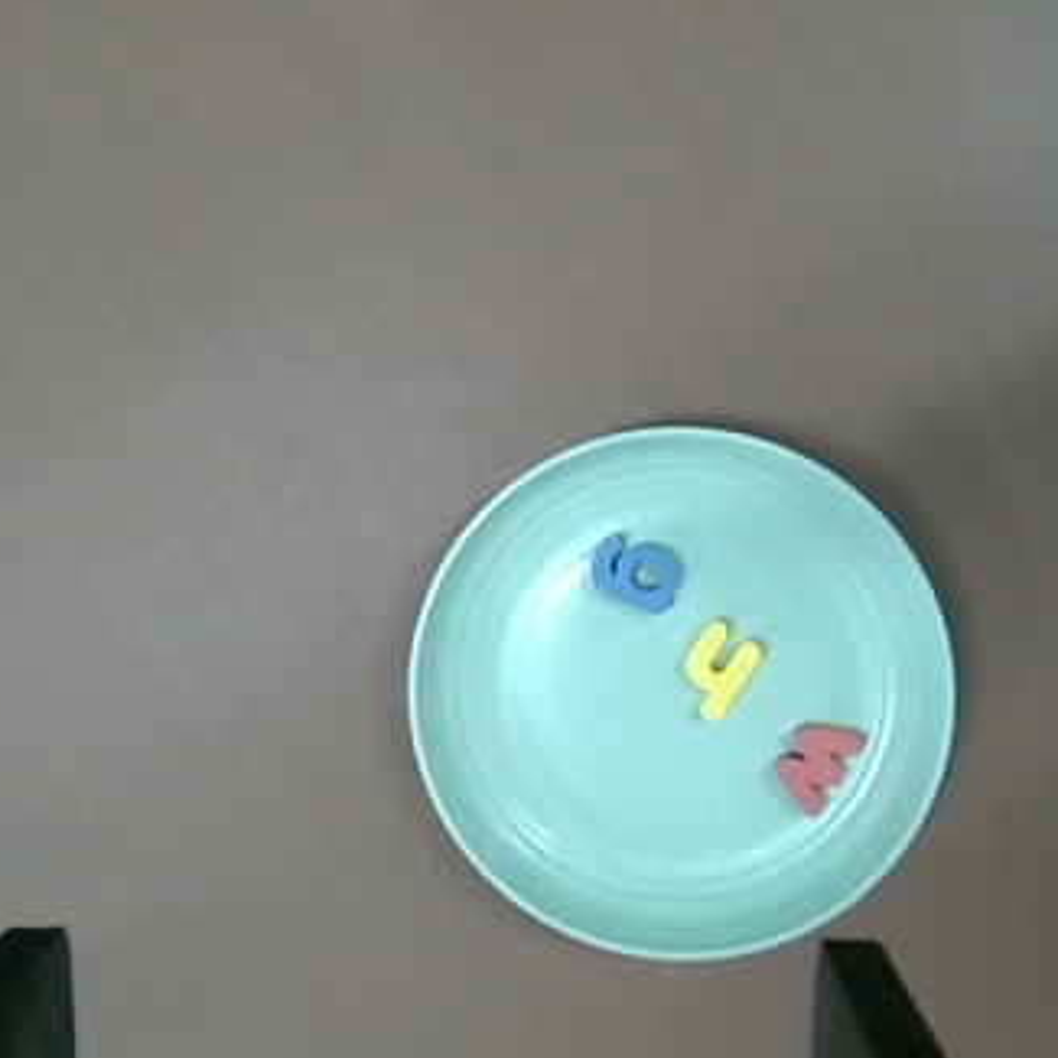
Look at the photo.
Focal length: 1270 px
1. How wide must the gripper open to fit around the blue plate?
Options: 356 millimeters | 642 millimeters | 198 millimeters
198 millimeters
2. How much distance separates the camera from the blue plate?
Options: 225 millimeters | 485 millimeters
485 millimeters
